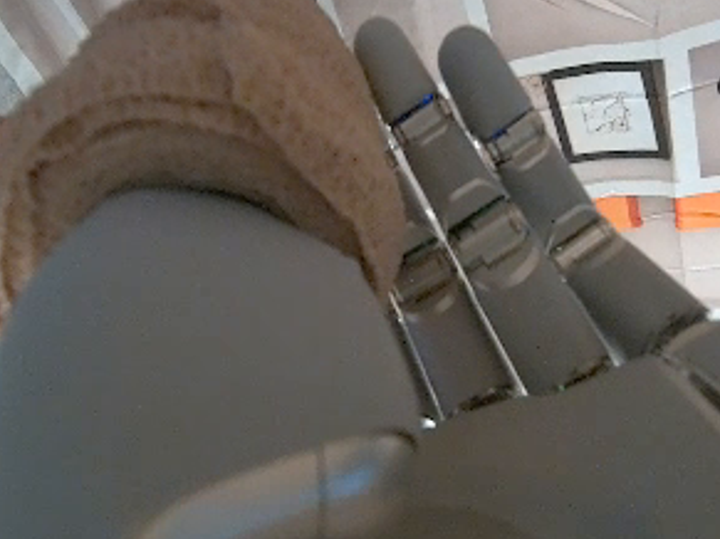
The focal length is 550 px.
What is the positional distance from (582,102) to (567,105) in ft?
0.049

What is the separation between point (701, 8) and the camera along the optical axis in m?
0.445

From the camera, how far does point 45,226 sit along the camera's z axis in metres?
0.079

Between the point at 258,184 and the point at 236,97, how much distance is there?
0.035 feet

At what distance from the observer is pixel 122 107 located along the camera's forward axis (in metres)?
0.073

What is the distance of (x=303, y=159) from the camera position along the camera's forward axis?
0.075 m

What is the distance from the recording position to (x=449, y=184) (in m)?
0.115

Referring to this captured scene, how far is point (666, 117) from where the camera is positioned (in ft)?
1.660

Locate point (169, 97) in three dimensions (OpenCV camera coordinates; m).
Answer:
(-0.024, -0.020, 0.073)

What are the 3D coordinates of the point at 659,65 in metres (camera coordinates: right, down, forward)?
(0.276, -0.173, 0.481)

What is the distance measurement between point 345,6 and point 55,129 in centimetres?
55.4

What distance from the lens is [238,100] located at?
0.073 metres

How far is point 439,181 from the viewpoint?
0.377 feet

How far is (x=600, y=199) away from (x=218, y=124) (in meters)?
0.593

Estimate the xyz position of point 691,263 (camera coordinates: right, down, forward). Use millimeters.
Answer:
(371, -6, 584)

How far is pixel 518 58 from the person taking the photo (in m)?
0.543
